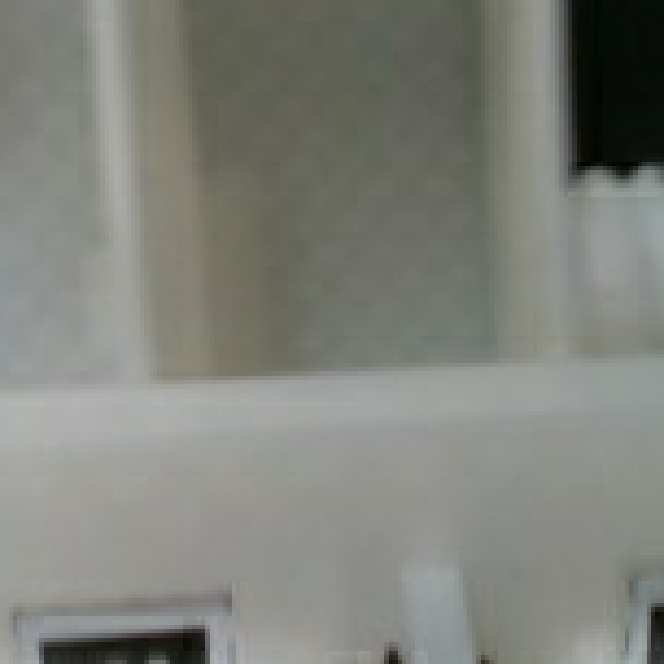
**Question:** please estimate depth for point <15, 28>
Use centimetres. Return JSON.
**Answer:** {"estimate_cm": 13.9}

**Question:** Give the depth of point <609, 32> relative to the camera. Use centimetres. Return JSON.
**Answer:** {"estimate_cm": 13.9}

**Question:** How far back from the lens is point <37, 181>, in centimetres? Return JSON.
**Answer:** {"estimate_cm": 14.1}

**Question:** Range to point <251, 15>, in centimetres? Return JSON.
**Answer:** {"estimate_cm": 13.8}

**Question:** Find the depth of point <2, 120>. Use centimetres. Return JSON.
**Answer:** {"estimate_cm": 14.0}

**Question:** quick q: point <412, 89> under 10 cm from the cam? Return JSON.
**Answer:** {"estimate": false}

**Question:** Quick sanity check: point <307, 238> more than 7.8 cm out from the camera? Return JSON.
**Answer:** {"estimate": true}

